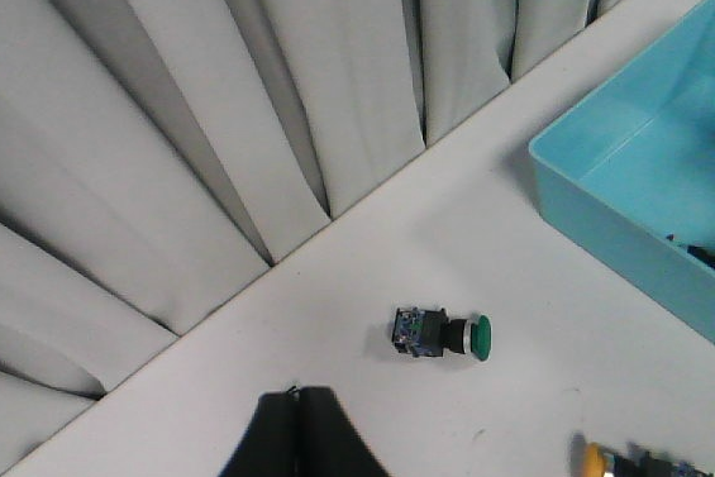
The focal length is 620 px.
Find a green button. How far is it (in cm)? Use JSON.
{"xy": [480, 330], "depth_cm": 50.7}
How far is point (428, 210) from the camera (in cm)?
61.1
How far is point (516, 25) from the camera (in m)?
0.608
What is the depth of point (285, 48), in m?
0.423
